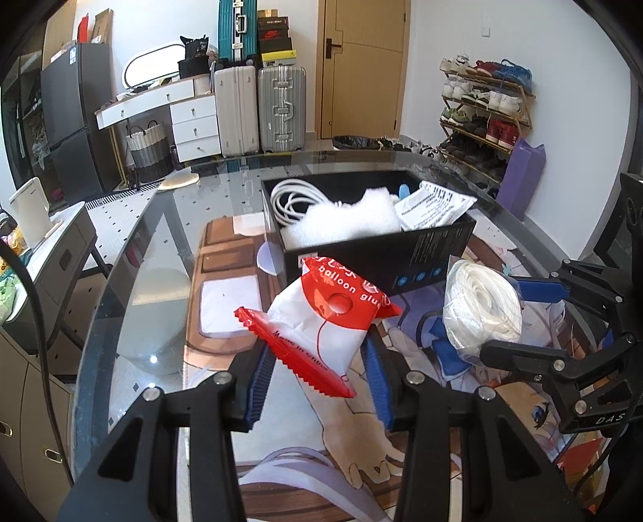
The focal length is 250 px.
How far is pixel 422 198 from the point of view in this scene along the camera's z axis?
21.8 centimetres

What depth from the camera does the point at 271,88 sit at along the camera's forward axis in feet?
4.471

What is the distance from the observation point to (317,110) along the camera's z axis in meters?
1.999

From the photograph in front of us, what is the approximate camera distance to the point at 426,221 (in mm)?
208

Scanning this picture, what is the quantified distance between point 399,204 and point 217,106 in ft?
5.726

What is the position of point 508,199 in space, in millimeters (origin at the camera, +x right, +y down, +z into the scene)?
(1098, -393, 1090)

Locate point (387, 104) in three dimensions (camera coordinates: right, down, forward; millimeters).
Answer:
(690, -1685, 2083)

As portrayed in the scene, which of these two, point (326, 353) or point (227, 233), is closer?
point (326, 353)

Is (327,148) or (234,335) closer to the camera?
(234,335)

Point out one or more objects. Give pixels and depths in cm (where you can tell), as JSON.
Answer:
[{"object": "black box", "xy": [378, 257], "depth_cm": 17.6}, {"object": "glass table", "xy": [133, 289]}, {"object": "shoe rack", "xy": [482, 116], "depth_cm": 118.2}, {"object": "white cable", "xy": [289, 198]}, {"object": "printed white pouch", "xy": [434, 206], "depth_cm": 21.6}]

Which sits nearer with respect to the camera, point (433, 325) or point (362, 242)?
point (362, 242)

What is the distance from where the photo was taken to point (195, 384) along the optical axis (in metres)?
0.149

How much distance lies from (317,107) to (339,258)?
234.9 cm

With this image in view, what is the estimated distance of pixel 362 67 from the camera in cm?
175.2

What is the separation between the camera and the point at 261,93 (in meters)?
1.386

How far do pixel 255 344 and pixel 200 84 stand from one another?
6.246ft

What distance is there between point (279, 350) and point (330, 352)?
21 mm

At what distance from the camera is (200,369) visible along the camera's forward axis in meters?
0.159
